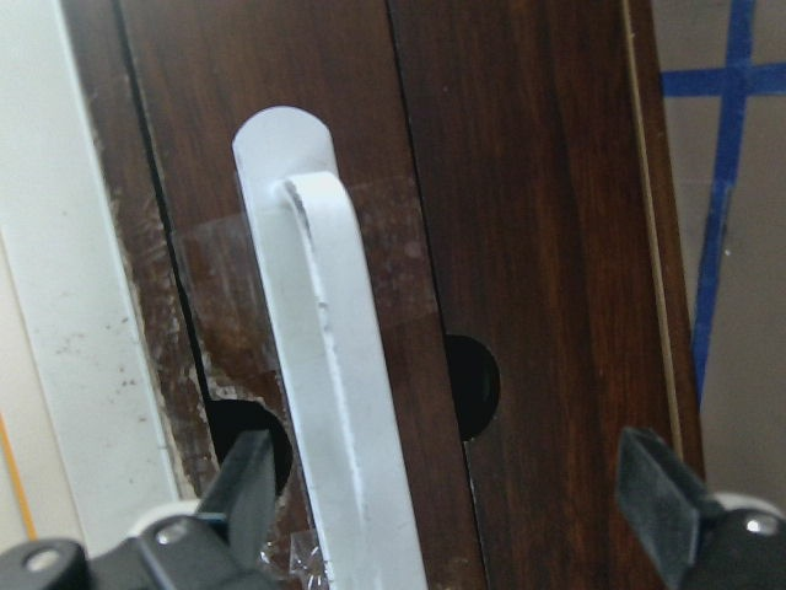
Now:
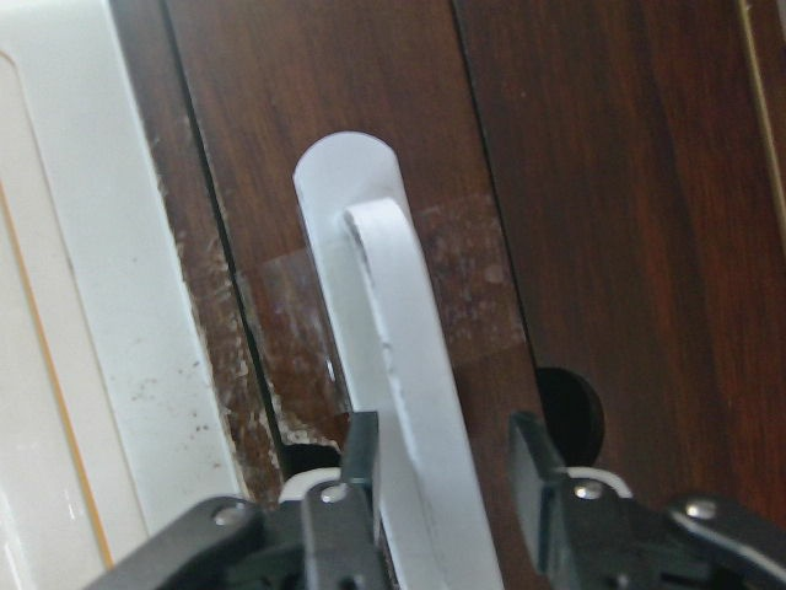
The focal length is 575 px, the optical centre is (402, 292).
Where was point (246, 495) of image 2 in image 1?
[172, 447]
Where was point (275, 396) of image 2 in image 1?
[206, 353]
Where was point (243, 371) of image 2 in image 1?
[175, 328]
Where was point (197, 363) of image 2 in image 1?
[126, 319]
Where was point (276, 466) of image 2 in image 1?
[205, 420]
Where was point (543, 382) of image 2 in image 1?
[450, 348]
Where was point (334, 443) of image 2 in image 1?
[261, 399]
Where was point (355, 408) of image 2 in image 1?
[283, 367]
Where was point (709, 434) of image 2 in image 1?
[583, 397]
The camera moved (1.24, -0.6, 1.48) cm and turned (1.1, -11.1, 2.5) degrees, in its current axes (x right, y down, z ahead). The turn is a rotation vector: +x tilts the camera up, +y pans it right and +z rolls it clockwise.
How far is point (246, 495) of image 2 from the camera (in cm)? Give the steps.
In image 1: (172, 447)
Lens distortion: small
Corrected for the turn = (172, 447) rotated by (-1.1, 11.1, -2.5) degrees = (299, 457)
Parallax in x = 299 - 246 = 53 px
Pixels from centre = 299 - 402 = -103 px
Depth = (focal length · move right - pixels from centre · move ahead) / parallax = (575 · 1.24 - (-103) · 1.48) / 53 = (713 - (-152.44)) / 53 = 865.44 / 53 = 16.3 cm
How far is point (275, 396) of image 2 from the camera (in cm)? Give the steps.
In image 1: (206, 353)
Lens distortion: small
Corrected for the turn = (206, 353) rotated by (-1.1, 11.1, -2.5) degrees = (327, 367)
Parallax in x = 327 - 275 = 52 px
Pixels from centre = 327 - 402 = -75 px
Depth = (focal length · move right - pixels from centre · move ahead) / parallax = (575 · 1.24 - (-75) · 1.48) / 52 = (713 - (-111)) / 52 = 824 / 52 = 15.8 cm
